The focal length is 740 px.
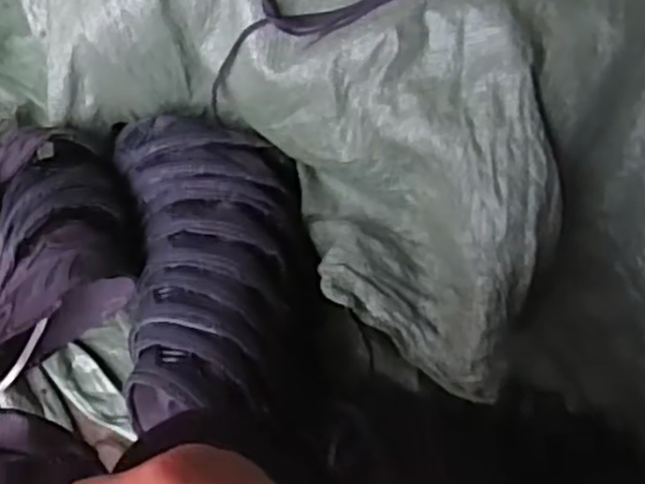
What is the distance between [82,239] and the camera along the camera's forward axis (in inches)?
28.62

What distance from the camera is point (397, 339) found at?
746mm

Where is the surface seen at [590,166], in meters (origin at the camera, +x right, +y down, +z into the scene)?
(0.260, -0.079, 0.828)

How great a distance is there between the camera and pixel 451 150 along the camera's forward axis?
2.248ft

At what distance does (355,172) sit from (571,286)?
10.88 inches

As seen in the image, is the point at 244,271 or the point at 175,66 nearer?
the point at 244,271

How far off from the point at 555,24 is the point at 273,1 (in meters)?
0.25

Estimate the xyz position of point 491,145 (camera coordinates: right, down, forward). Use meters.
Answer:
(0.137, -0.084, 0.679)

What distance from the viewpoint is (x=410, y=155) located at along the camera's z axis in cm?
71.8

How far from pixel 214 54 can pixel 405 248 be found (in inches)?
11.17

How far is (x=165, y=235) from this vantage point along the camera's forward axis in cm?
75.8

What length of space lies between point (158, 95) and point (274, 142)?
0.15m

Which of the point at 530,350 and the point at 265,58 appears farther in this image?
the point at 530,350

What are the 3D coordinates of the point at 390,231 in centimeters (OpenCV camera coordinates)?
(6.4, -1.2, 79.7)

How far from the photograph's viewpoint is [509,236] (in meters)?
0.68

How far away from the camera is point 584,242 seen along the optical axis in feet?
2.83

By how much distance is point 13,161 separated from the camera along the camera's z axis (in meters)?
0.74

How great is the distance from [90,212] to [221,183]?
14.5cm

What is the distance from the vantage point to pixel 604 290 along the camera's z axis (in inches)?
34.15

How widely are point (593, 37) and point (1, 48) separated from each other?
2.508 ft
